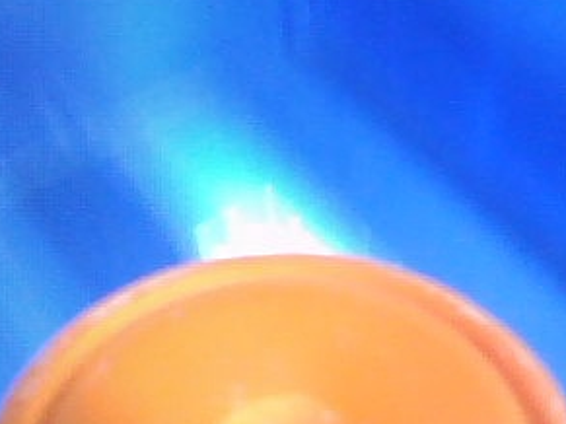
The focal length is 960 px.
From the camera, how far is the point at [547, 82] (inches)? 13.5 inches
From the camera, how far is the spot at [393, 399] (inches)? 3.3 inches
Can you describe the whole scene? A smooth, rounded orange object with a raised rim rises from the bottom of the frame. Behind it is a blurry blue background with lighter and darker diagonal bands, and a bright white glow sits just above the object's top edge.
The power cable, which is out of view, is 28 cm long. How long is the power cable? 28 cm
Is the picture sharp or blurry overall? Blurry and soft
What depth does the camera see the spot at [500, 166] at (inches)? 15.3 inches
Give an estimate of the distance between the spot at [294, 168] and the point at [547, 82]. Measure in inches. 4.7 inches
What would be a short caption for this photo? Rounded orange object against blue
